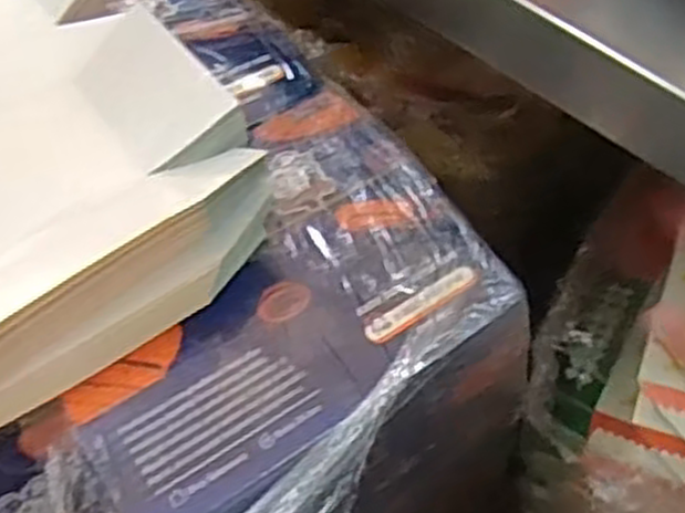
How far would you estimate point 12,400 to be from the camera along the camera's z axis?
33.6cm

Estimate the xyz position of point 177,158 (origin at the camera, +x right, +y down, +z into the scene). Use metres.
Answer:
(-0.063, -0.041, 0.365)

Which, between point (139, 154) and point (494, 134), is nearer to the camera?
point (139, 154)

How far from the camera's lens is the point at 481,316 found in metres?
0.368

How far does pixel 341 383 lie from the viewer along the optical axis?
358 millimetres

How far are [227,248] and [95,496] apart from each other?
9.5 centimetres

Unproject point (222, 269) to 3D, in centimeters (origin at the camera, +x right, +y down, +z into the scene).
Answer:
(-4.3, 0.3, 35.0)

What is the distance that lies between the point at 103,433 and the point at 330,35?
43.6 cm

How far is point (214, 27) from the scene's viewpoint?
1.603ft

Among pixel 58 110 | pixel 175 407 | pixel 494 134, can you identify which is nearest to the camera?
pixel 175 407

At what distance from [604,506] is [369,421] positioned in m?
0.171

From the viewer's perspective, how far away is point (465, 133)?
588mm

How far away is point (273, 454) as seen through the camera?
347 millimetres

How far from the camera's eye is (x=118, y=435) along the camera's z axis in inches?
13.54

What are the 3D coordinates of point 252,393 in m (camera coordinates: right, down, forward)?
(-0.031, 0.051, 0.356)

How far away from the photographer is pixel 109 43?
423mm

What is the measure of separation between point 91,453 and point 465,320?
14.7 cm

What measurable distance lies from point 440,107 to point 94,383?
323 millimetres

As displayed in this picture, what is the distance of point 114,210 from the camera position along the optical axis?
1.185ft

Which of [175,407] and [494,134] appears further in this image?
[494,134]

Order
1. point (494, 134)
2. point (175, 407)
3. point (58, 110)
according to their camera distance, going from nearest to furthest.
1. point (175, 407)
2. point (58, 110)
3. point (494, 134)

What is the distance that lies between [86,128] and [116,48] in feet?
0.146
